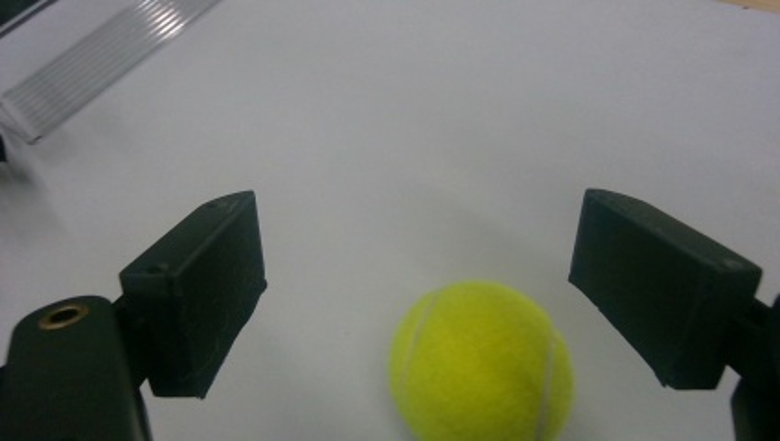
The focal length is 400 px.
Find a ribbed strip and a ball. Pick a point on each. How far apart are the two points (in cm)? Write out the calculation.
Ribbed strip: pixel (92, 59), depth ≈ 37.0 cm
Ball: pixel (481, 362), depth ≈ 12.7 cm
Offset across the image ≈ 36.3 cm
Depth offset = 37.0 − 12.7 = 24.3 cm
Straight-line distance = √(offset across the image² + depth offset²) = √(36.3² + 24.3²) = 43.7 cm
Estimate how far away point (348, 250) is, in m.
0.222
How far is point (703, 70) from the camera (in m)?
0.228
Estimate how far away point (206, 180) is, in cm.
26.8
